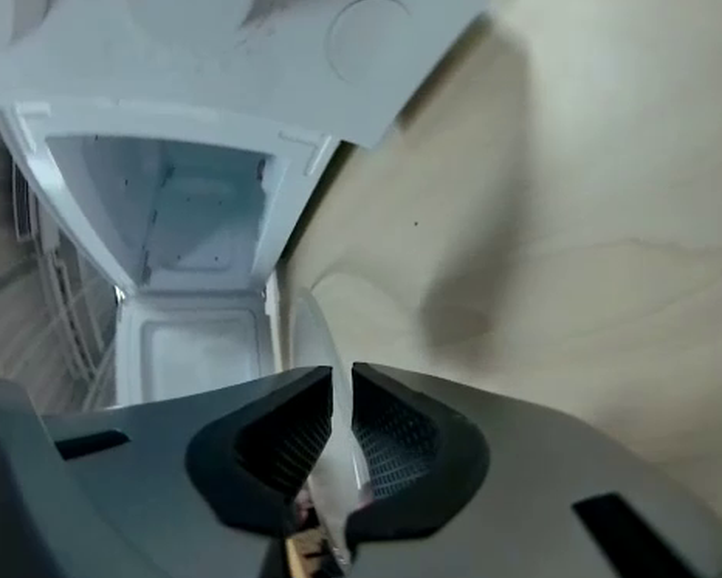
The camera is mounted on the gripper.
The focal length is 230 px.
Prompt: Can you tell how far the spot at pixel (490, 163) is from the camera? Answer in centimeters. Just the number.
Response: 7.7

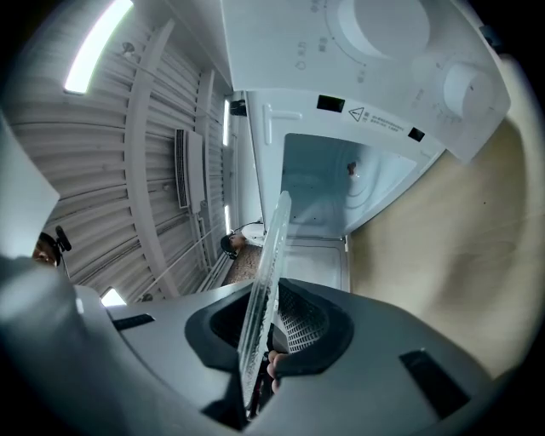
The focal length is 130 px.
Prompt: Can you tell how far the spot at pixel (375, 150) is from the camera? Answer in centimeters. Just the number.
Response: 19.3

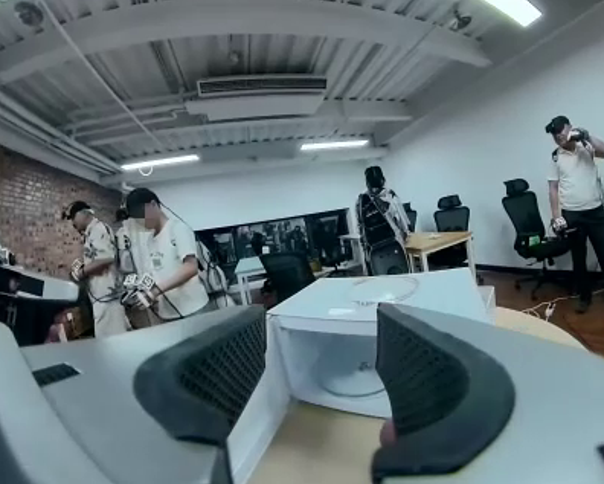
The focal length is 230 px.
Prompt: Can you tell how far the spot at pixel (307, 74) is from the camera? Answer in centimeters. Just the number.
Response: 230.4

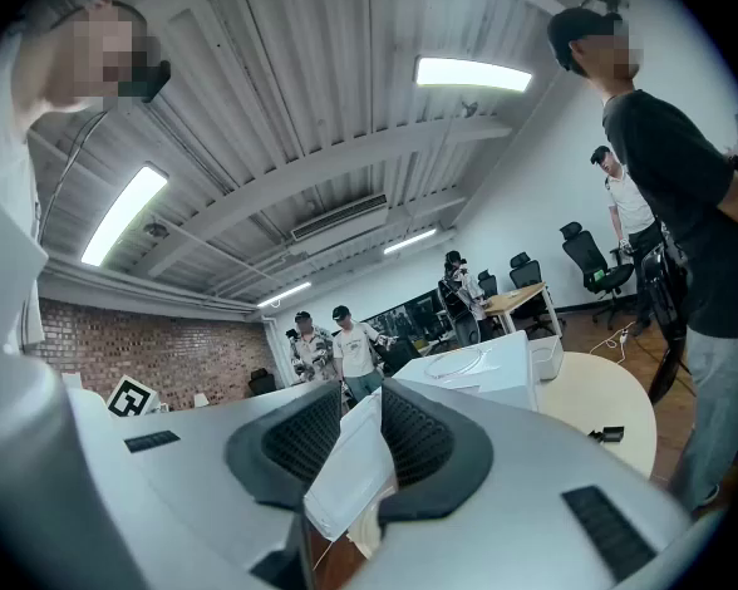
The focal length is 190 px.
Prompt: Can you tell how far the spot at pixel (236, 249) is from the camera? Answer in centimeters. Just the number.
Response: 248.2

